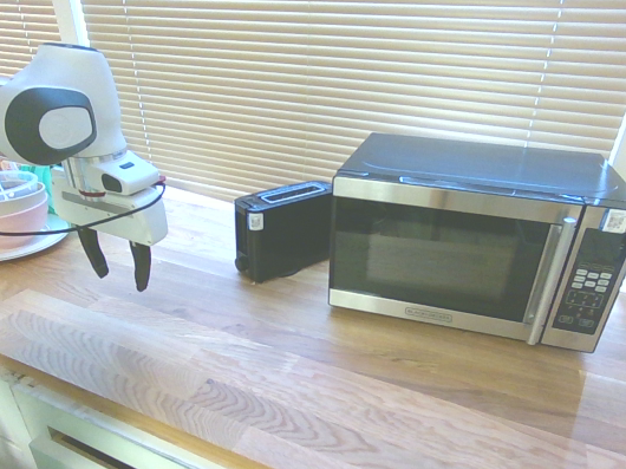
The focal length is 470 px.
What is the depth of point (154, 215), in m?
0.646
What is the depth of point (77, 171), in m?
0.621
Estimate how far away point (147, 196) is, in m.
0.638
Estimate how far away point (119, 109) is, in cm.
62.2
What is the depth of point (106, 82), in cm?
58.9
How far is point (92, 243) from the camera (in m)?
0.736
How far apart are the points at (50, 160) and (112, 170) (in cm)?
8.8
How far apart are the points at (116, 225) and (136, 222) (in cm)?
4.2
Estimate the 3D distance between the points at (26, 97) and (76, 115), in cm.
5.3
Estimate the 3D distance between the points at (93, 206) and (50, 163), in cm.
13.5
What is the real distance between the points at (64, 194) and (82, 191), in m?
0.065
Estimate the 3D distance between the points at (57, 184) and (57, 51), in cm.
20.9
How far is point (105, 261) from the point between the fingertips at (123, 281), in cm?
4.7
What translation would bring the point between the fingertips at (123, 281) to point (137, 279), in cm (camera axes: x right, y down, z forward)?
3.7, -0.4, -3.8
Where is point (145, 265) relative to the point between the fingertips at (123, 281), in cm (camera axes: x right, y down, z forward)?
5.1, -2.6, -4.1
